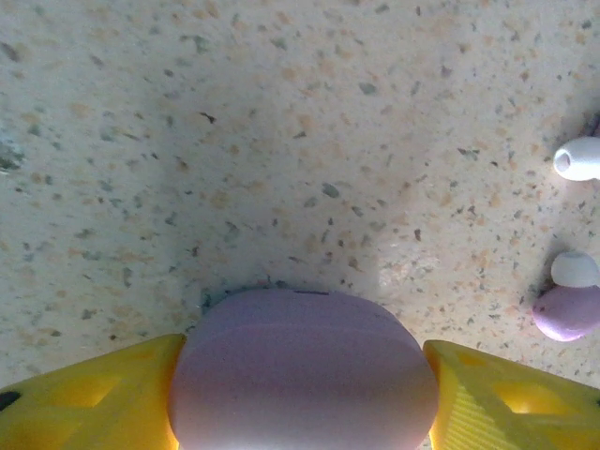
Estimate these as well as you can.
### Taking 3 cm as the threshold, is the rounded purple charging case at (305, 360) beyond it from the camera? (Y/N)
Y.

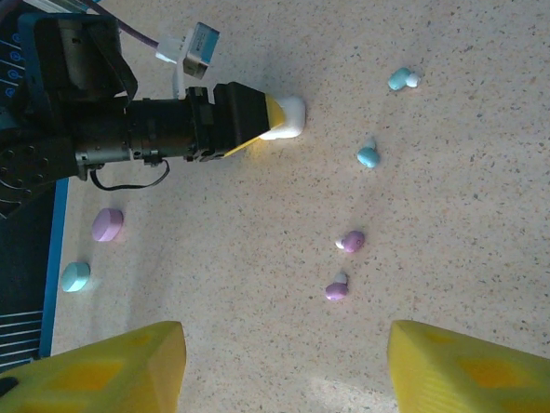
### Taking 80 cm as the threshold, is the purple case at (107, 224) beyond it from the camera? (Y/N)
N.

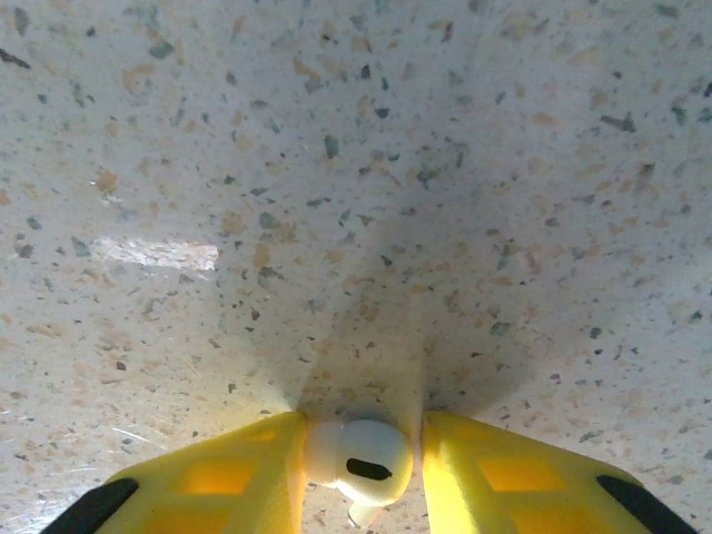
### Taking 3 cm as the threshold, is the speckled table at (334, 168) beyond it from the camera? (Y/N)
Y.

